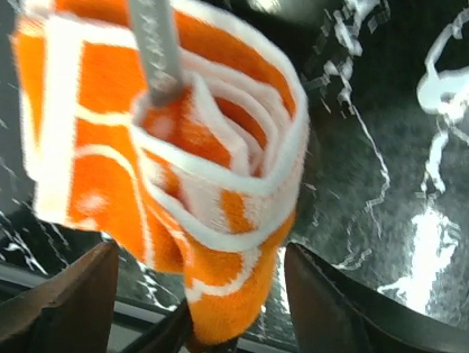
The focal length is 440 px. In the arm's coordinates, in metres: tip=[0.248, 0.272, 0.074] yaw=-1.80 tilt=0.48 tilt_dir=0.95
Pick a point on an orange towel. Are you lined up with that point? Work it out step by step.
Orange towel: pixel (192, 182)
Going straight down, the gripper lands at: (202, 249)
Error right in the picture ≈ -0.006 m
Error up in the picture ≈ 0.024 m
Picture right, in the arm's axes = (cos(yaw), sin(yaw)) = (cos(-1.80), sin(-1.80)) = (-0.227, -0.974)
Picture up, in the arm's axes = (-sin(yaw), cos(yaw)) = (0.974, -0.227)
Move = error right · picture right + error up · picture up = -0.006 · (-0.227, -0.974) + 0.024 · (0.974, -0.227) = (0.025, 0.000) m
Goal = tip + move = (0.248, 0.272) + (0.025, 0.000) = (0.273, 0.272) m
Length of the move = √(0.025² + 0.000²) = 0.025 m
Lined up (within 0.02 m)? 0.025 ≥ 0.02, so no
